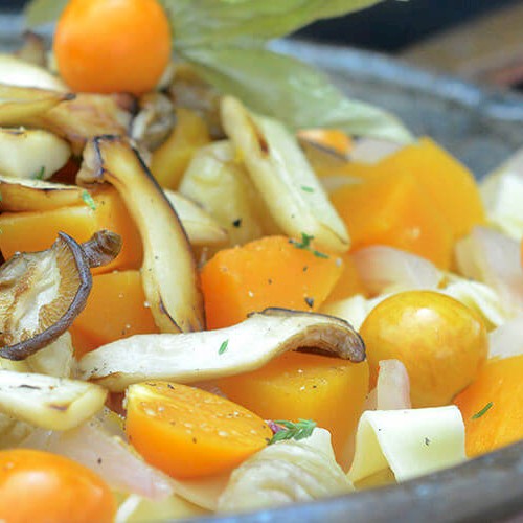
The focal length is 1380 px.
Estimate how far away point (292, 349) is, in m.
0.194
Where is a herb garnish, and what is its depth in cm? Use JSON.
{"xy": [293, 430], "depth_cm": 18.2}
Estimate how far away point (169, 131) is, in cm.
23.7
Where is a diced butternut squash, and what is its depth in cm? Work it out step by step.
Location: (304, 391)
Edges: (218, 383), (364, 398)
Size in pixels = √((364 − 218)² + (398 − 383)²) = 147 px
Actual size ≈ 2.0 cm
Depth = focal length × actual size ÷ size in pixels = 1380 × 2.0 ÷ 147 = 18.8 cm
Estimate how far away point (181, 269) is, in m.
0.207
